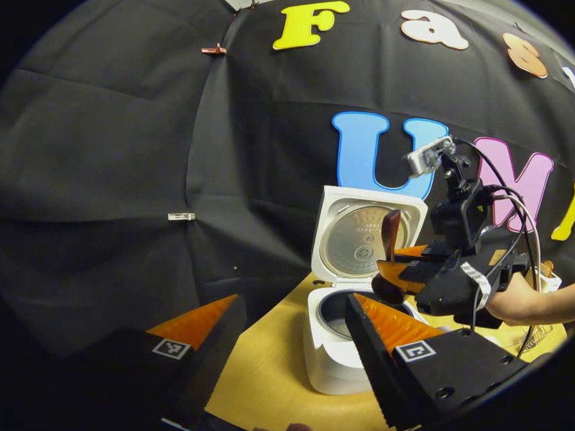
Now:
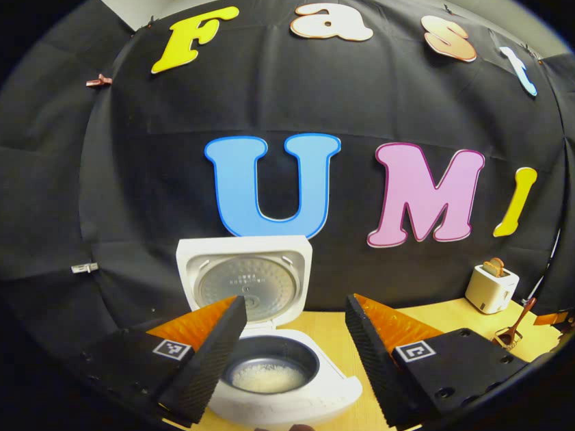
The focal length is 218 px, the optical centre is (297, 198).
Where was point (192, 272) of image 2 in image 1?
[330, 215]
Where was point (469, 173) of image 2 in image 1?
[541, 174]
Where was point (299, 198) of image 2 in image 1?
[409, 172]
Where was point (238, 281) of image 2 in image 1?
[364, 229]
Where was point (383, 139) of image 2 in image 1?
[479, 133]
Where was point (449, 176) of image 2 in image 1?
[526, 174]
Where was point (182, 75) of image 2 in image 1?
[306, 54]
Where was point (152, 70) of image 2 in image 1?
[274, 46]
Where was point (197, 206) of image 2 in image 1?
[313, 169]
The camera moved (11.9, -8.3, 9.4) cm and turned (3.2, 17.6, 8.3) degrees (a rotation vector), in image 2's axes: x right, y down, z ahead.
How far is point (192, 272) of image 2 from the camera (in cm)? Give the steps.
In image 1: (330, 215)
Lens distortion: too large to triangulate
Estimated depth ≈ 32.2 cm
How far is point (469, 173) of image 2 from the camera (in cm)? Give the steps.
In image 1: (541, 174)
Lens distortion: too large to triangulate
Estimated depth ≈ 47.5 cm
